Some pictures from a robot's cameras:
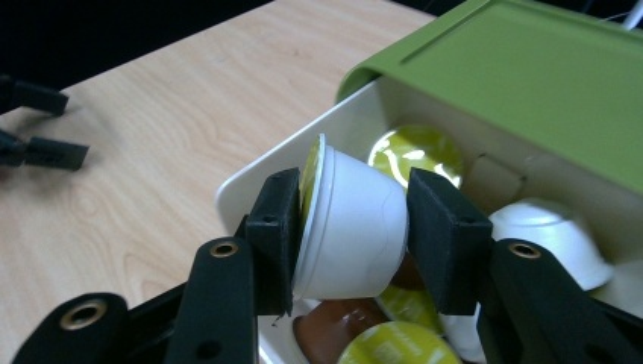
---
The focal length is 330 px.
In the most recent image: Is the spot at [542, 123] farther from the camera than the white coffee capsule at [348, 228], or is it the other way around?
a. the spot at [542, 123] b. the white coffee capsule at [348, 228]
a
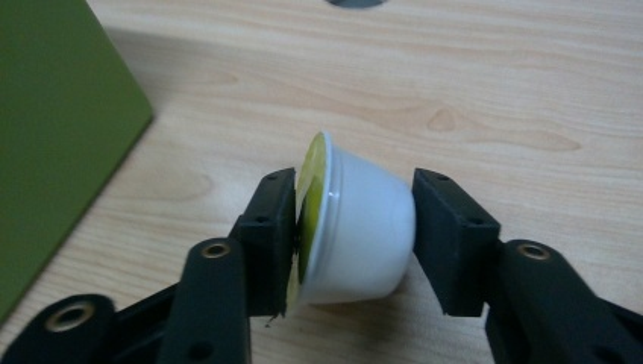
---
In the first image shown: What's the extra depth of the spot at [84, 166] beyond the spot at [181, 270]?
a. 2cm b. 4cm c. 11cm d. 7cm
d
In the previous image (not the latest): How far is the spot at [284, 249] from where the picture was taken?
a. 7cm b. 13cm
a
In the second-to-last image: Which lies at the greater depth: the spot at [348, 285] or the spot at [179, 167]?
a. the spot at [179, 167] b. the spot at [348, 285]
a
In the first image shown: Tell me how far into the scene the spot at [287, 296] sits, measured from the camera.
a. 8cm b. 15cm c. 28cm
a
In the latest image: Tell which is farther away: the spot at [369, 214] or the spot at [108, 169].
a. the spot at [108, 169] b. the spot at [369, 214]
a
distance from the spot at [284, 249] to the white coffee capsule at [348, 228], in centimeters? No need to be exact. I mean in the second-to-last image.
2cm
